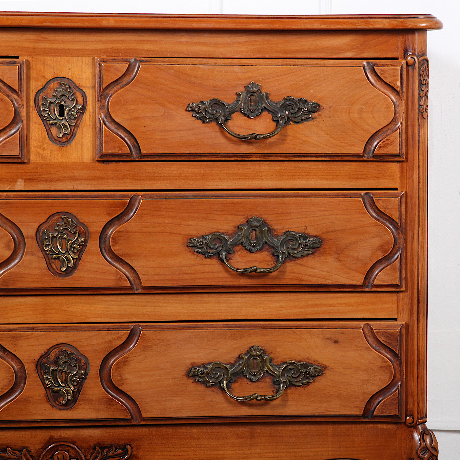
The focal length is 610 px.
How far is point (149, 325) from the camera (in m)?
0.99
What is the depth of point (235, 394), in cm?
100.0
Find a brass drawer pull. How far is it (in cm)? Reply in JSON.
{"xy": [253, 110], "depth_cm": 98.0}
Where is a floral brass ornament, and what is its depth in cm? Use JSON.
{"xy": [255, 243], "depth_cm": 98.8}
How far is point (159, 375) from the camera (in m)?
0.99
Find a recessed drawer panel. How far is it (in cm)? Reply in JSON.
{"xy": [248, 108], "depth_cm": 97.9}
